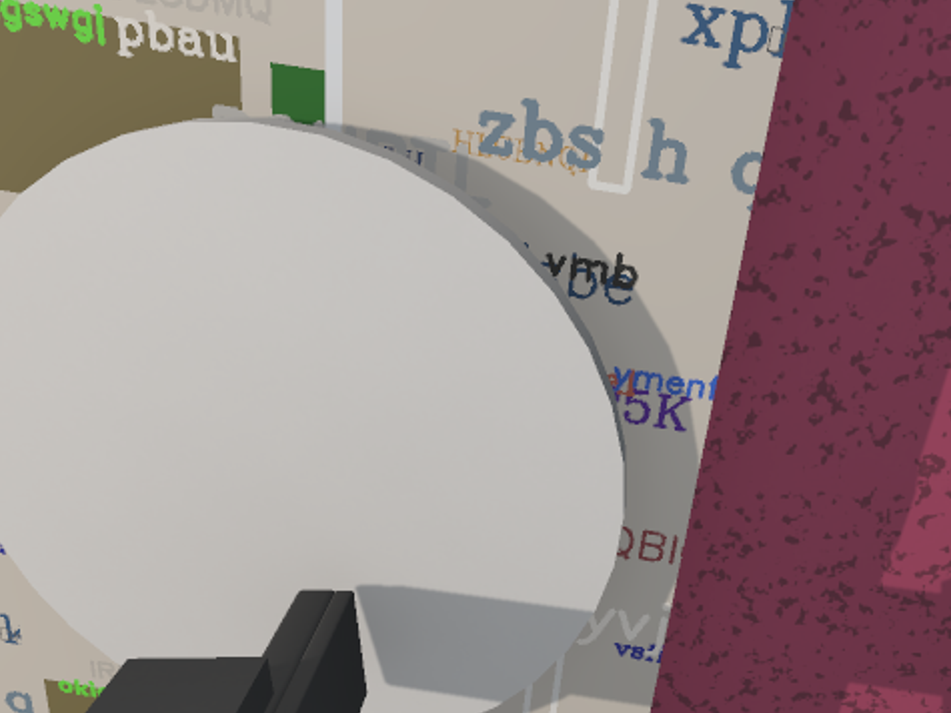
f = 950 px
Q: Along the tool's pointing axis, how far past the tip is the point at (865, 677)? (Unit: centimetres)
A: 1.5 centimetres
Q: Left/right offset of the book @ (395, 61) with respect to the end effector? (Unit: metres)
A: Left 0.033 metres
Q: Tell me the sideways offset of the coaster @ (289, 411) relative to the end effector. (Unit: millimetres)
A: Left 50 millimetres
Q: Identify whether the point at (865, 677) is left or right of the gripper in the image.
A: Right
